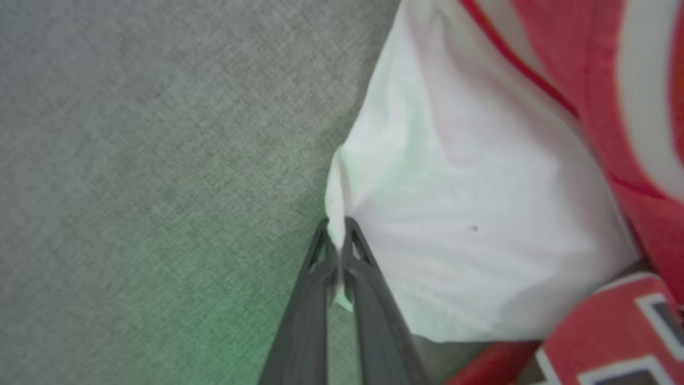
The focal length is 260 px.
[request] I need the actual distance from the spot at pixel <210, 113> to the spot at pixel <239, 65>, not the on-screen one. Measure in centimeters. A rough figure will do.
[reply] The distance is about 2 centimeters.
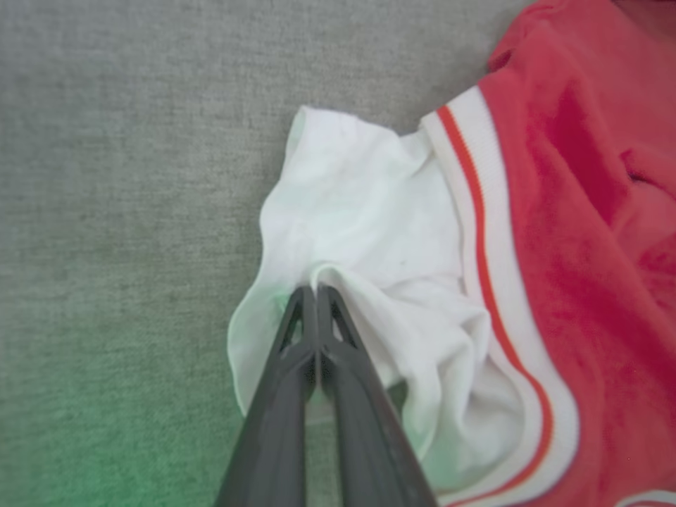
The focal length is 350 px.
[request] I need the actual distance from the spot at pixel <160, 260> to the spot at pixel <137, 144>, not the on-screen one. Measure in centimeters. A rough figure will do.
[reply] The distance is about 3 centimeters.
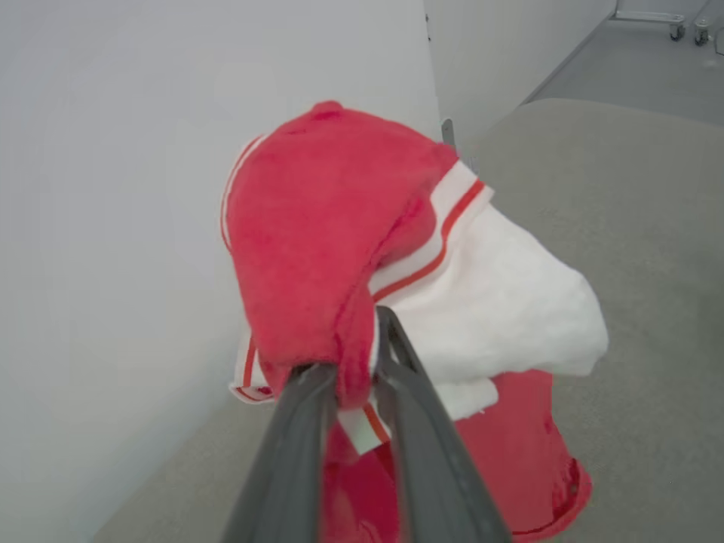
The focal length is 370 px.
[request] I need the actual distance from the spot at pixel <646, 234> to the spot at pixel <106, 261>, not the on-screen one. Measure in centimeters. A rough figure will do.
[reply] The distance is about 62 centimeters.
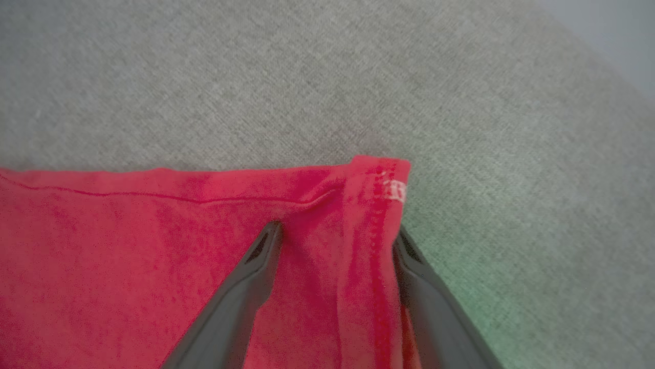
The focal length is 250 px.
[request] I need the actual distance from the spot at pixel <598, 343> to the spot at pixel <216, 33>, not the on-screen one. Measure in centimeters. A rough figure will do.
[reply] The distance is about 22 centimeters.
